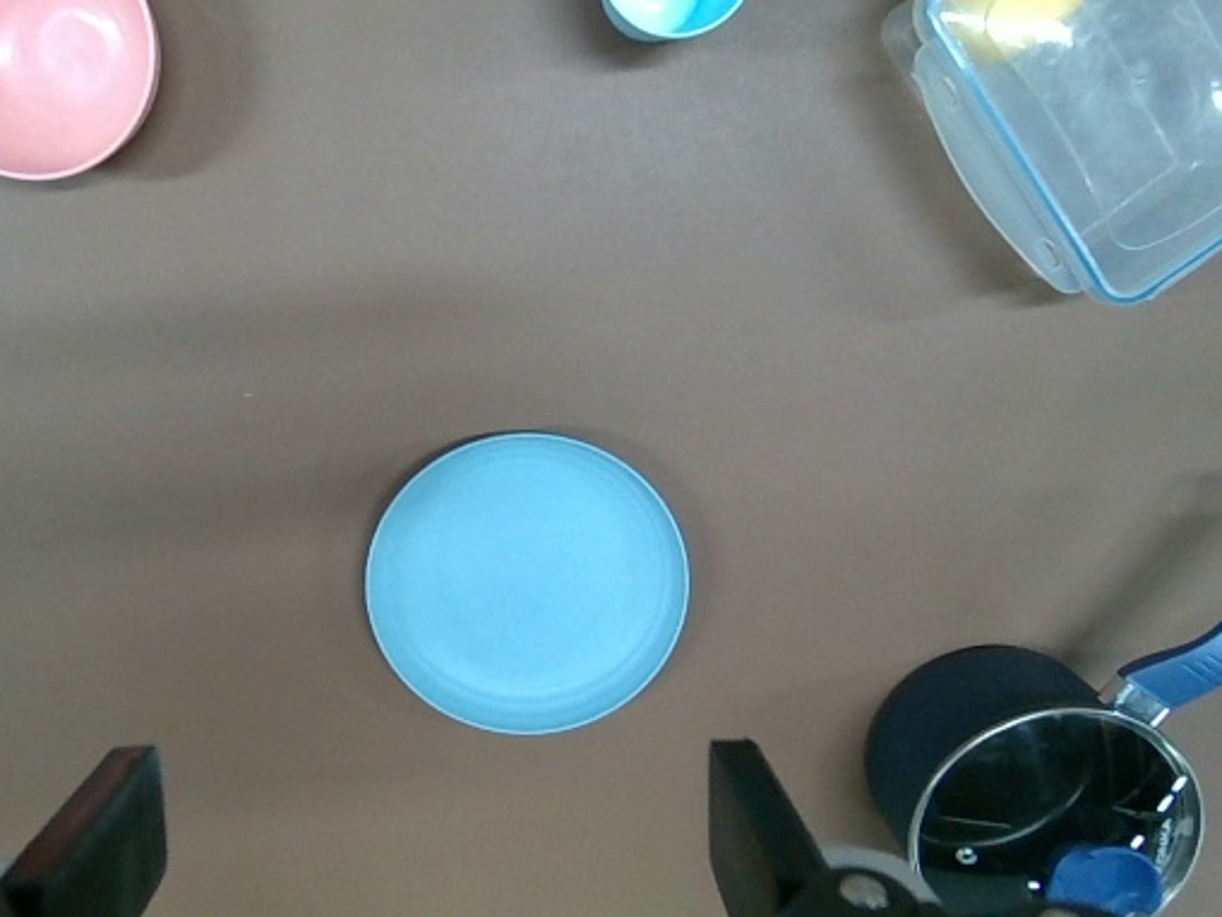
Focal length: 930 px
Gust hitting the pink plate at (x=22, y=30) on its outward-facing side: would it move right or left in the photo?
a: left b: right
b
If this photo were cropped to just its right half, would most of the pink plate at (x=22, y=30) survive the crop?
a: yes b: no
b
